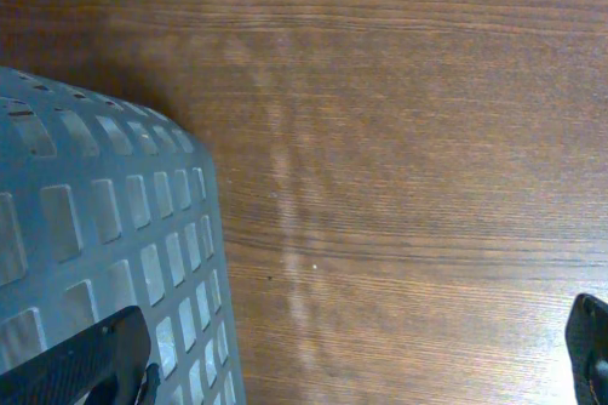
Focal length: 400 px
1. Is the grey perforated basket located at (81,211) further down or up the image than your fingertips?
up
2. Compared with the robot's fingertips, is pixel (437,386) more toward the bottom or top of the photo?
bottom
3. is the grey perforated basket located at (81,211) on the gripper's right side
no
